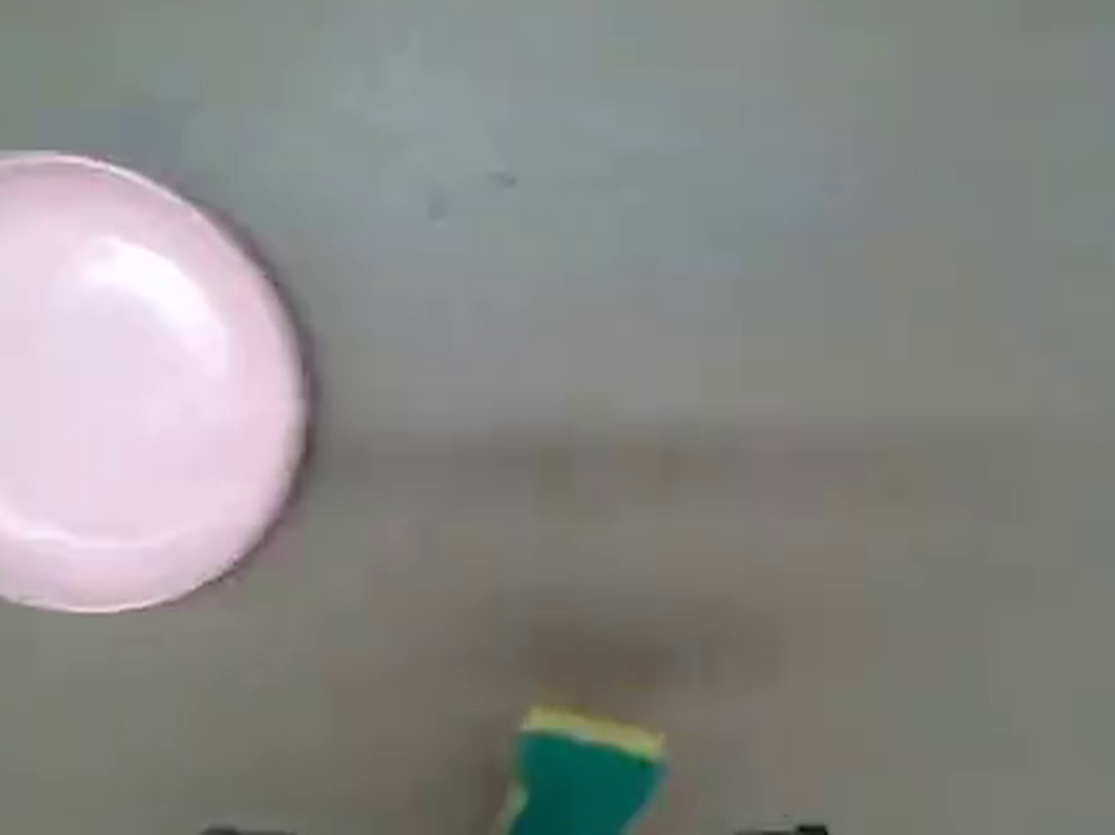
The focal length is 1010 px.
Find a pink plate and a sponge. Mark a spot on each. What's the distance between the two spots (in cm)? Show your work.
Pink plate: pixel (66, 382), depth ≈ 45.5 cm
Sponge: pixel (589, 771), depth ≈ 48.2 cm
Gap across the image ≈ 30.1 cm
Depth gap = 48.2 - 45.5 = 2.7 cm
Total distance = sqrt(gap across the image^2 + depth gap^2) = sqrt(30.1^2 + 2.7^2) = 30.2 cm
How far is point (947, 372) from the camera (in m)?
0.461
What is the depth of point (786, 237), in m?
0.446
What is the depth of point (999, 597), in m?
0.488
